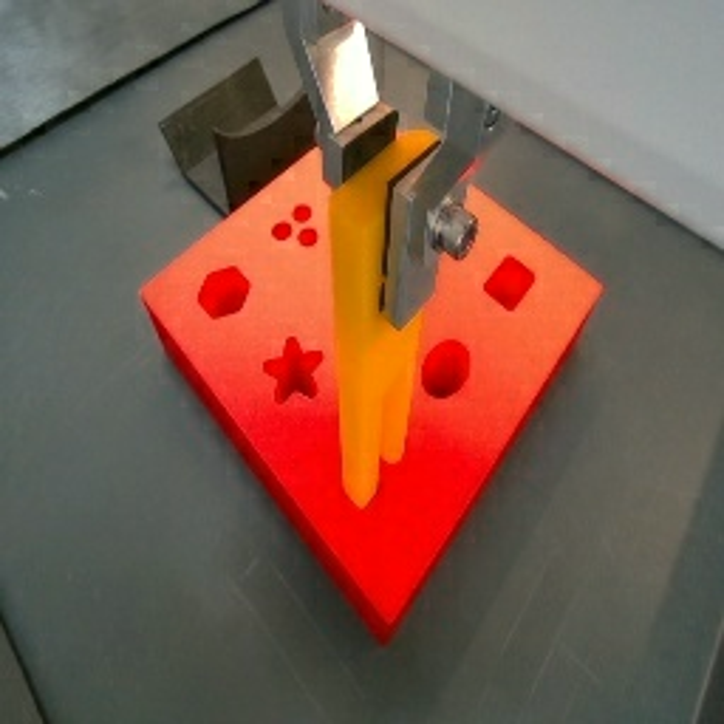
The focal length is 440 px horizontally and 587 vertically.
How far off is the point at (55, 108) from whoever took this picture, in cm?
45.5 cm
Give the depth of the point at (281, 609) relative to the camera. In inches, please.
10.3 in
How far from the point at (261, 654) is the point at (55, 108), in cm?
46.1 cm
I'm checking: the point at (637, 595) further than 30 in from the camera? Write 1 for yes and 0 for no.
0
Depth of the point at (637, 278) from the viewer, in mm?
377 mm
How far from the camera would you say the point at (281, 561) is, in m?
0.274 m
